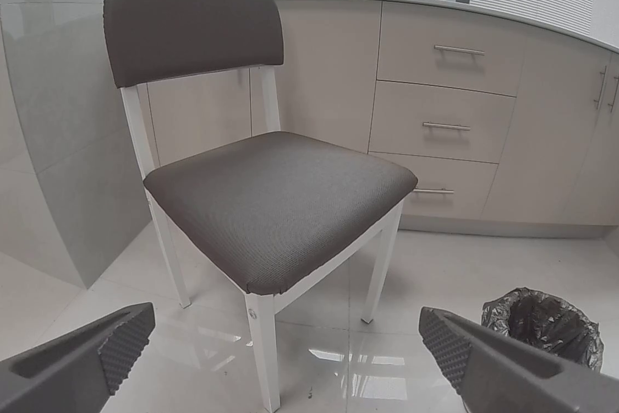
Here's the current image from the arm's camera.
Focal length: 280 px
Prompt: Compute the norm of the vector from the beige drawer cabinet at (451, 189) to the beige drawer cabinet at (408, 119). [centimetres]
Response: Roughly 29.9 cm.

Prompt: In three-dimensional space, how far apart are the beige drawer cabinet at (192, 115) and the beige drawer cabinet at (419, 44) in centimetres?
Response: Roughly 74.4 cm.

